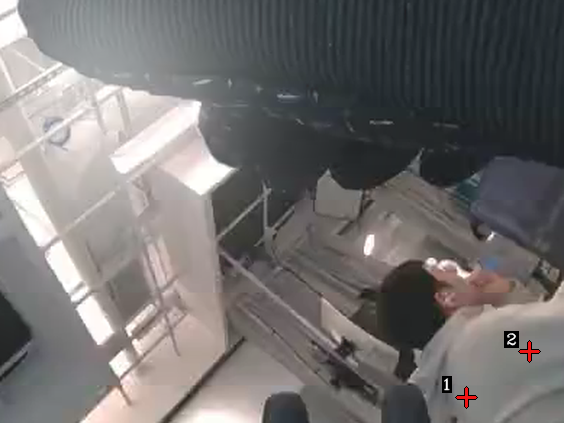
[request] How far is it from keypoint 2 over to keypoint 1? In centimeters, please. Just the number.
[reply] 15.2
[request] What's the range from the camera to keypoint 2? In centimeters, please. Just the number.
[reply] 99.2
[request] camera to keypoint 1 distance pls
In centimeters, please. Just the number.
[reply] 105.9
